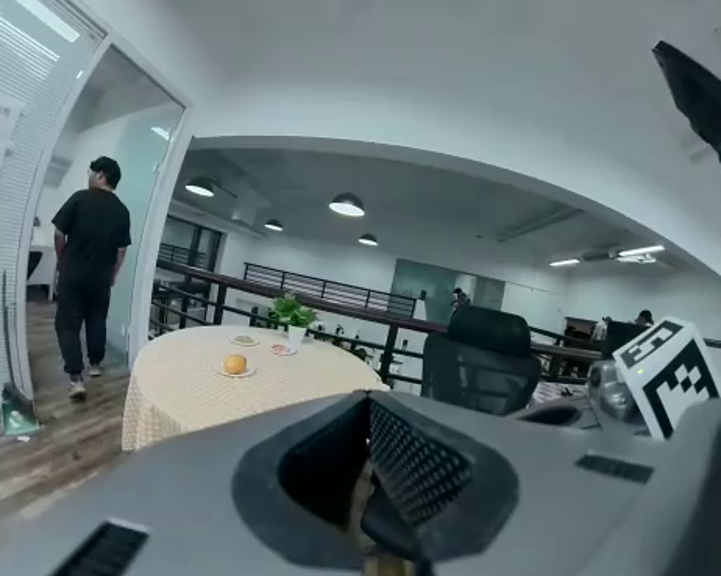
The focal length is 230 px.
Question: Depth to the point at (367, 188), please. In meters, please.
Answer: ~5.26 meters.

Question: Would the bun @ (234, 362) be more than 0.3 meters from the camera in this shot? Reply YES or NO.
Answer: YES.

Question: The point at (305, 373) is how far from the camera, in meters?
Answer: ~0.93 meters.

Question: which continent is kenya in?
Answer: kenya is in africa.

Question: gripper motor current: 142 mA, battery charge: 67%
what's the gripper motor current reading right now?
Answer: 142 mA

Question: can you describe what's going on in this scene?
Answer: it's an indoor space that looks like an office, with a table covered by a patterned cloth near a dark railing. someone is walking through a glass doorway on the left, and dome-shaped lamps hang from the ceiling in the background. part of the robot's own grey hardware fills the foreground.

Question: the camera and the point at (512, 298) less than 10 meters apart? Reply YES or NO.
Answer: YES.

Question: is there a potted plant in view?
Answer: yes, there is

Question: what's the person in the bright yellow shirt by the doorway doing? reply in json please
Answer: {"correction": "the person by the doorway is wearing a black shirt, not a bright yellow one", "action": "walking away from the camera"}

